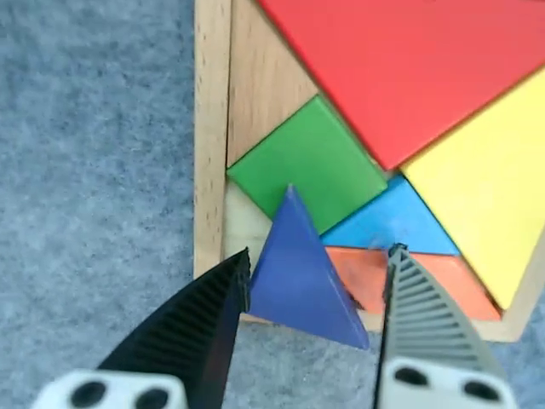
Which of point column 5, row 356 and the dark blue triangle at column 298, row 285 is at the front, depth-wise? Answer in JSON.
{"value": "dark blue triangle at column 298, row 285"}
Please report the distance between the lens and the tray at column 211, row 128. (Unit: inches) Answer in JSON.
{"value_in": 4.3}
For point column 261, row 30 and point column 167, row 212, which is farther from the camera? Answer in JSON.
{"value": "point column 167, row 212"}
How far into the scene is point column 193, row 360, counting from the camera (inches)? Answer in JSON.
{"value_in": 3.3}
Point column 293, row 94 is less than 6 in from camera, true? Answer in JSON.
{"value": true}
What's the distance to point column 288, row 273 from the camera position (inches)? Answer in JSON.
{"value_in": 4.5}
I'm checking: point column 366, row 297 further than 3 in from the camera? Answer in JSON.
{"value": true}
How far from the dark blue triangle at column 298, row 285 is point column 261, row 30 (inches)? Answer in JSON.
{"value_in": 2.9}
